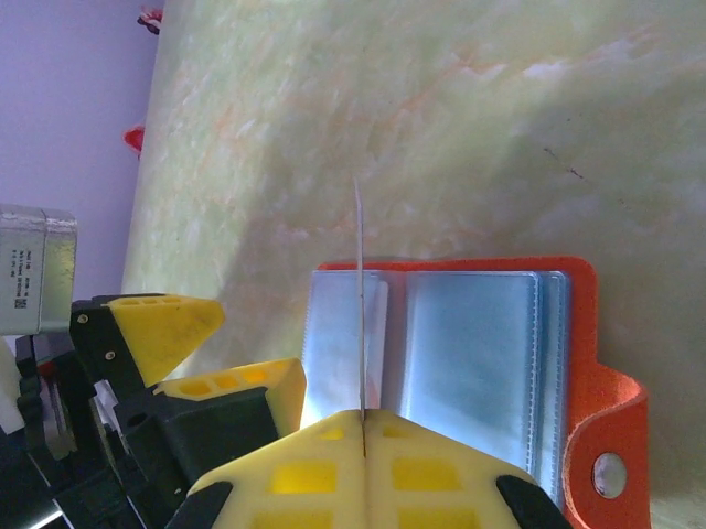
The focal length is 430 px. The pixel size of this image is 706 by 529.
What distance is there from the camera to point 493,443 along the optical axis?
137mm

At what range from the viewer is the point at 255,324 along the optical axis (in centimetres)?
28.4

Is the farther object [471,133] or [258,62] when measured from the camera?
[258,62]

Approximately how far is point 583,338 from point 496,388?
3.0 centimetres

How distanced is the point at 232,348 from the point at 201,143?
7.90 inches

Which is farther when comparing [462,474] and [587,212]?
[587,212]

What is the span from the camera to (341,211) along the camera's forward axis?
0.229 m

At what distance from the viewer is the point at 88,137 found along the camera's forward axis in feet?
1.941

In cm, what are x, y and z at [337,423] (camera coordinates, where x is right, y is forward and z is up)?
(-0.4, 8.4, -3.1)

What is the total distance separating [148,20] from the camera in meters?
0.621

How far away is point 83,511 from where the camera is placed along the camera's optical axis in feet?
0.474

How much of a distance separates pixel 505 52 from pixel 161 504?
20.6 centimetres

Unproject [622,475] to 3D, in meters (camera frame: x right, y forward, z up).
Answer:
(0.072, 0.114, -0.057)

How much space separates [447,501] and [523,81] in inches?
5.86

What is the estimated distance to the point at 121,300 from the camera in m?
0.246

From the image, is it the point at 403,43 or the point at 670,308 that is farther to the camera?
the point at 403,43

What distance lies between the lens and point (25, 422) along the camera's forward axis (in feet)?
0.487

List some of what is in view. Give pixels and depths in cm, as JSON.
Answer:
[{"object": "credit card", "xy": [374, 331], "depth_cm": 18.5}]
